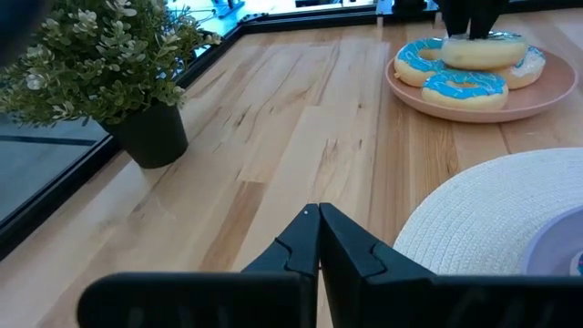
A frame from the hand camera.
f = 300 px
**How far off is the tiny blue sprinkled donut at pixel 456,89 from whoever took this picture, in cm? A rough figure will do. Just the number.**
30

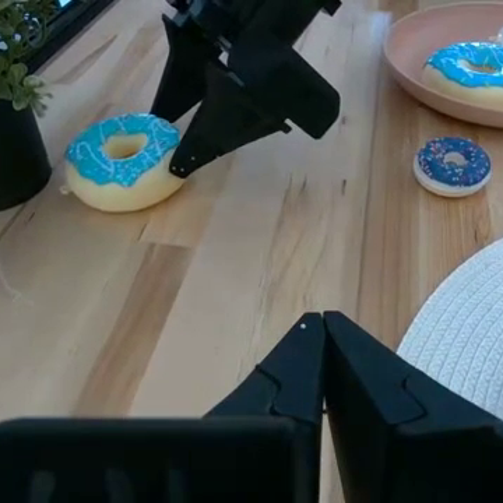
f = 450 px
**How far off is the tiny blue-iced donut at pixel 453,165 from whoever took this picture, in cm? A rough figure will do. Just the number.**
29

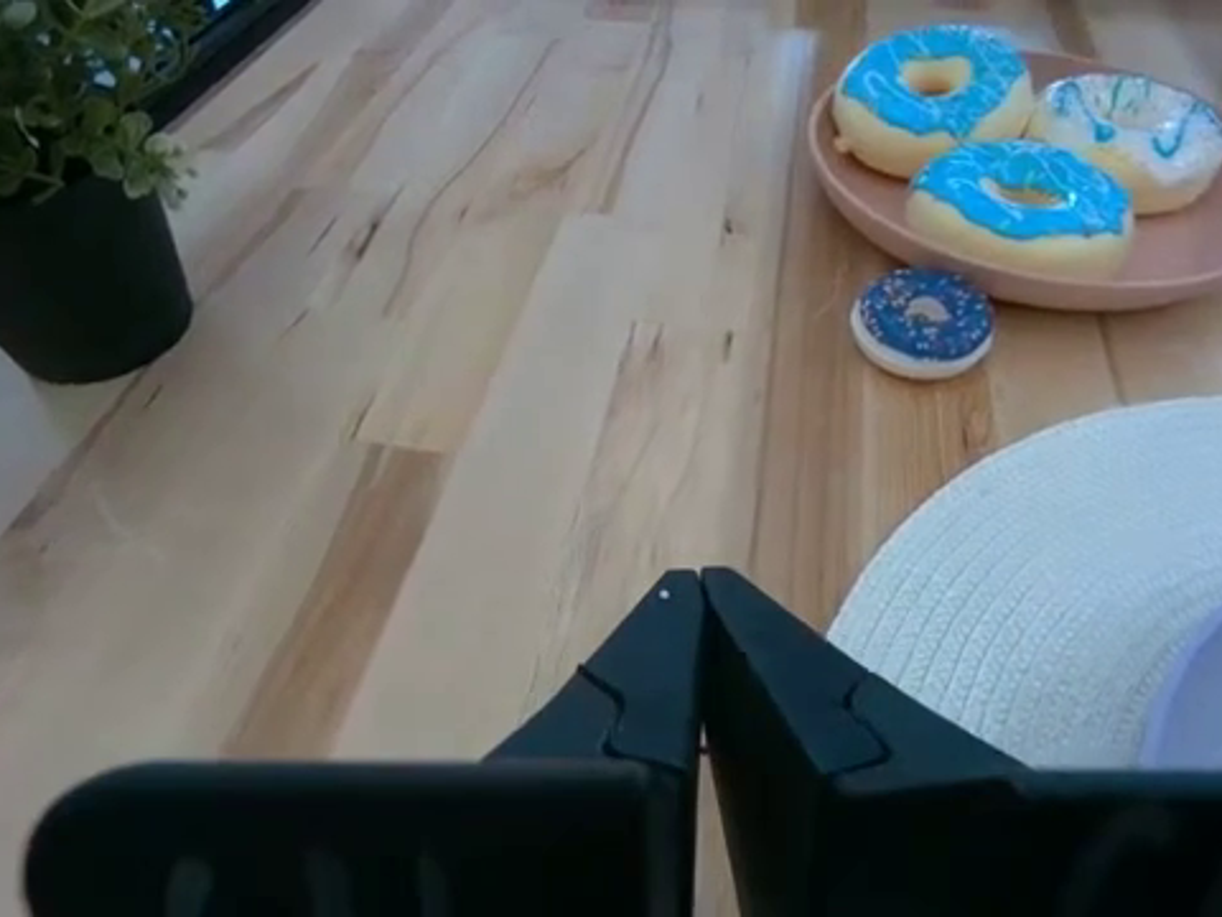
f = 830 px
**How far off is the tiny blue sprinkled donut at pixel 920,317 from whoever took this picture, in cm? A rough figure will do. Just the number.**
29

